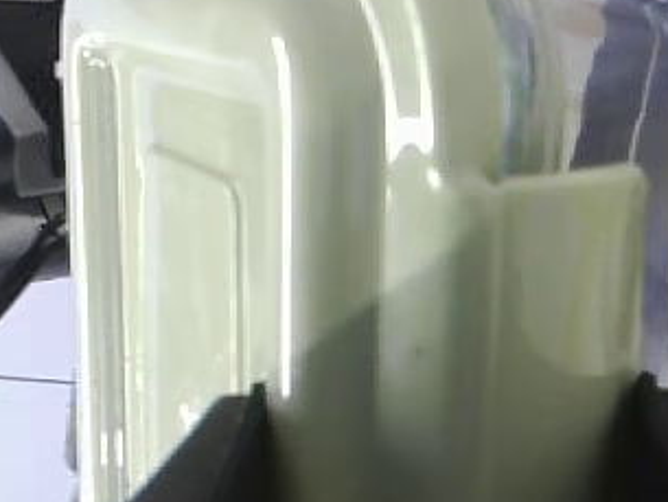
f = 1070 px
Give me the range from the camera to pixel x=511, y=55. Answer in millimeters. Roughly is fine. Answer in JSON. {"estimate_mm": 99}
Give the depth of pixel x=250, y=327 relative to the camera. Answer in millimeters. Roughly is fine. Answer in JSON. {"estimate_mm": 114}
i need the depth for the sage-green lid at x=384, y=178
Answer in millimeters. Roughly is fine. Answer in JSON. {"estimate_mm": 98}
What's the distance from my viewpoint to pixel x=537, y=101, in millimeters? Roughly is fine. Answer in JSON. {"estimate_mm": 101}
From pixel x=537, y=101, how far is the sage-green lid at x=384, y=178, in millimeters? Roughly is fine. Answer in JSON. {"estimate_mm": 17}
